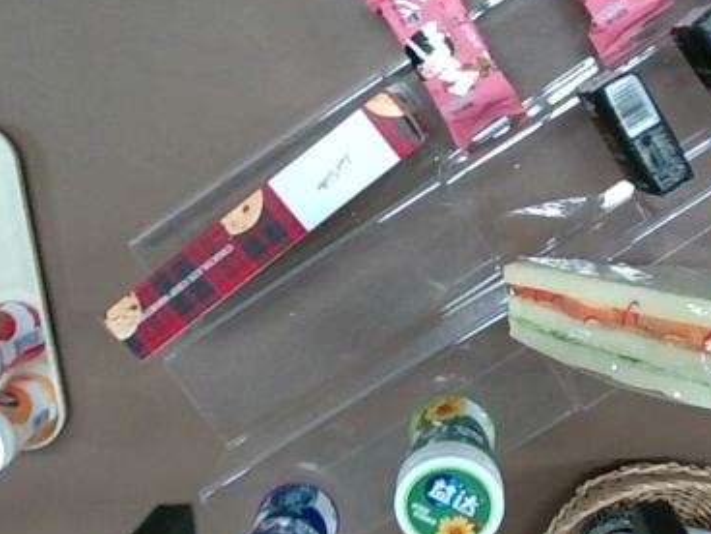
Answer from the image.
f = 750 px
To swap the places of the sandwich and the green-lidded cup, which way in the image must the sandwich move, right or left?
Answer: left
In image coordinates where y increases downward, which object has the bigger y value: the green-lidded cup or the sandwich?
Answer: the green-lidded cup
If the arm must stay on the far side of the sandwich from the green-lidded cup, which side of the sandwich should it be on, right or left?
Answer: right
